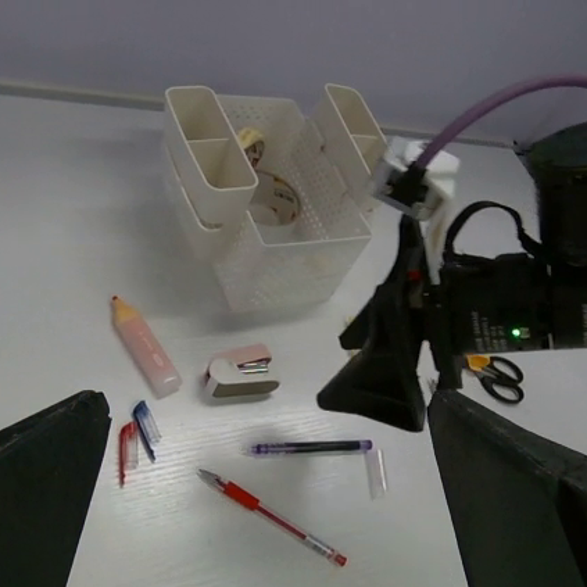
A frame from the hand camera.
- how far to the pink highlighter from the fingertips
- Around 34.3 cm, I'd say.
- Along the tool's pointing axis, how far past the tip is the red pen?
- About 9.4 cm along the axis.
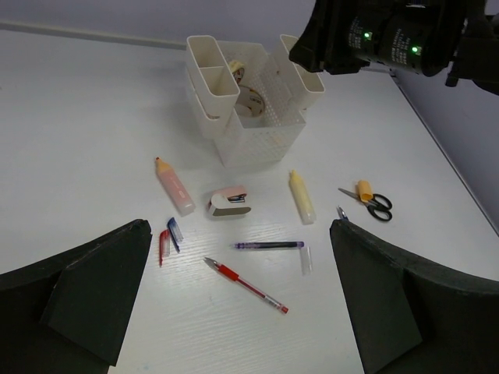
- how far to the pink highlighter from the fingertips
- Around 33.3 cm, I'd say.
- Along the tool's pointing axis, how far past the tip is the red pen at (x=222, y=269)?
- About 9.9 cm along the axis.
